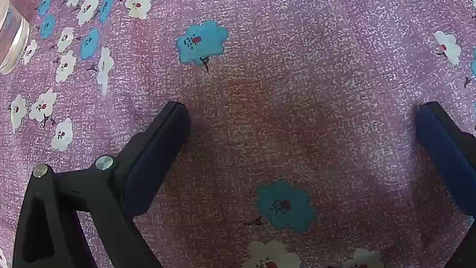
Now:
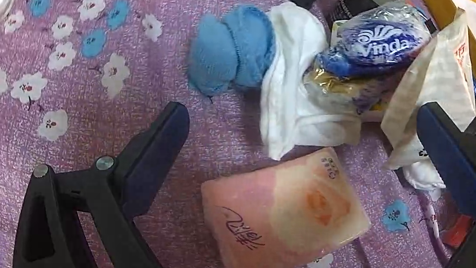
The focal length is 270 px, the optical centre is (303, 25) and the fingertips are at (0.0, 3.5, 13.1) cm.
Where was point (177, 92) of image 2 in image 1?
[168, 69]
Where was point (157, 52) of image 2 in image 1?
[146, 30]
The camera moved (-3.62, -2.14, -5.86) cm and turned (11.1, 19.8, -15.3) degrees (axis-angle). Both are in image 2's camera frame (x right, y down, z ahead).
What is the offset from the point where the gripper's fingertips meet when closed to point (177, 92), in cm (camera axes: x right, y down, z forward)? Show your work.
Match in image 1: (168, 69)
Lens distortion: large, but it mostly cancels out here
With the camera's turn undone = (168, 69) rotated by (-11.1, -19.8, 15.3) degrees = (-10, 81)
Disparity in x = -10 - 177 = -187 px
Pixels from centre = -10 - 303 = -313 px
Depth = (focal length * move right - pixels from centre * move ahead) / disparity = (270 * (-3.62) - (-313) * (-5.86)) / (-187) = (-977.4 - 1834.18) / (-187) = -2811.58 / (-187) = 15.0 cm
Right of the camera ≈ -7.7 cm
Down from the camera ≈ 4.1 cm
From the fingertips = (right, down, depth) - fingertips = (-7.7, 4.1, 15.0) - (0.0, 3.5, 13.1) = (-7.7, 0.6, 1.9) cm
Between the fingers? no
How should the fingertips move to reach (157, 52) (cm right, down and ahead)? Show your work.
Match in image 1: (146, 30)
Lens distortion: large, but it mostly cancels out here
With the camera's turn undone = (146, 30) rotated by (-11.1, -19.8, 15.3) degrees = (-21, 21)
Disparity in x = -21 - 157 = -178 px
Pixels from centre = -21 - 303 = -324 px
Depth = (focal length * move right - pixels from centre * move ahead) / disparity = (270 * (-3.62) - (-324) * (-5.86)) / (-178) = (-977.4 - 1898.64) / (-178) = -2876.04 / (-178) = 16.2 cm
Right of the camera ≈ -9.8 cm
Down from the camera ≈ 1.8 cm
From the fingertips = (right, down, depth) - fingertips = (-9.8, 1.8, 16.2) - (0.0, 3.5, 13.1) = (-9.8, -1.7, 3.1) cm
Between the fingers? no
